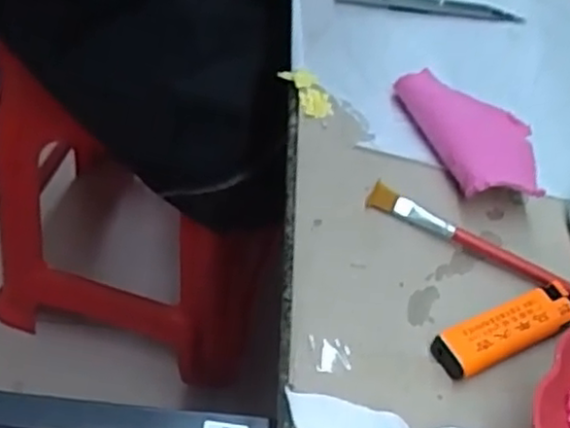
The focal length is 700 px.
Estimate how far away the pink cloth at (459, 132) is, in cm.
40.7
